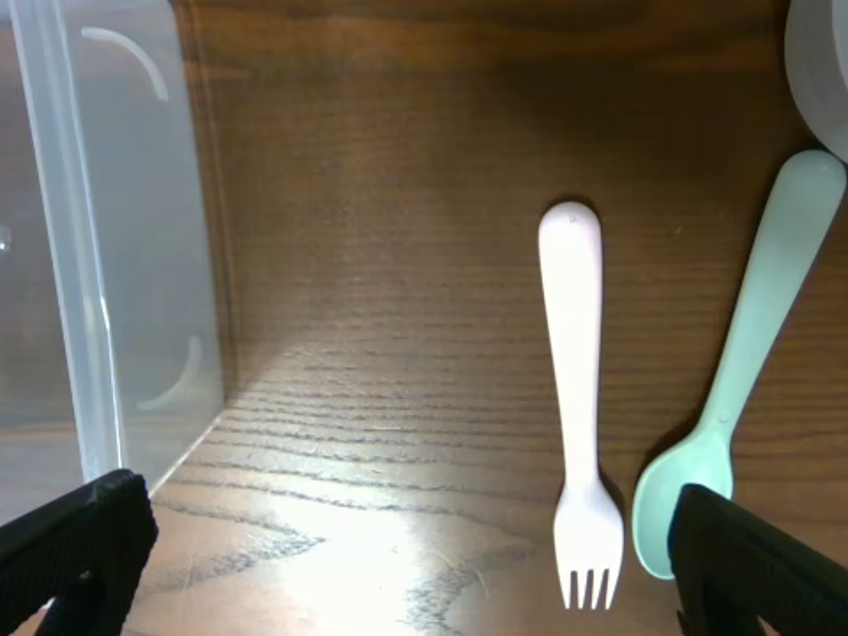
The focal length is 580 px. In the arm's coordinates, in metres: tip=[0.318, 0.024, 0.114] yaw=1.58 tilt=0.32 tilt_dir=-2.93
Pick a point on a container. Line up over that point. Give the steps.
Container: at (32, 378)
Going straight down, the gripper lands at: (427, 369)
Offset right in the image: about -0.163 m
Offset up in the image: about -0.008 m
Image right, in the arm's axes = (cos(yaw), sin(yaw)) = (cos(1.58), sin(1.58)) = (-0.009, 1.000)
Image up, in the arm's axes = (-sin(yaw), cos(yaw)) = (-1.000, -0.009)
Move = offset right * image right + offset up * image up = -0.163 * (-0.009, 1.000) + (-0.008) * (-1.000, -0.009) = (0.009, -0.163) m
Target = tip + move = (0.318, 0.024) + (0.009, -0.163) = (0.327, -0.139) m
Distance to move = sqrt(0.009^2 + (-0.163)^2) = 0.163 m
Lined up before the move (within 0.02 m)? 0.163 >= 0.02, so no
